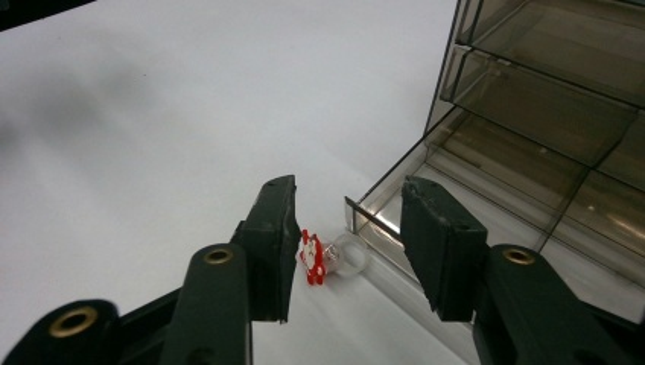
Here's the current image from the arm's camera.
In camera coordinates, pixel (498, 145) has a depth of 21 cm.
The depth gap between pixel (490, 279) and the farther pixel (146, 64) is 23 cm.
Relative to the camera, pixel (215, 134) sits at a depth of 23 cm.
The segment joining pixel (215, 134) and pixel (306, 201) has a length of 9 cm.
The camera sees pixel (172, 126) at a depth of 24 cm.
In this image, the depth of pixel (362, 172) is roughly 20 cm.
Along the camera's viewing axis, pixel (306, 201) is 19 cm out.
